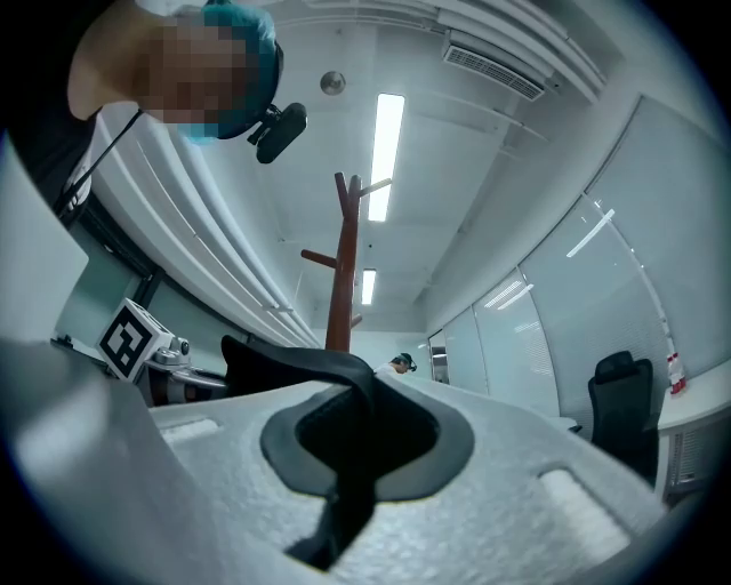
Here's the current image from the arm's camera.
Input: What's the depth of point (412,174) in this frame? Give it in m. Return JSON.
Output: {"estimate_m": 1.92}
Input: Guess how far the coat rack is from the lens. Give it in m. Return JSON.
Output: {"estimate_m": 0.27}
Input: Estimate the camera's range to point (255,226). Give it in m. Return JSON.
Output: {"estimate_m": 1.91}
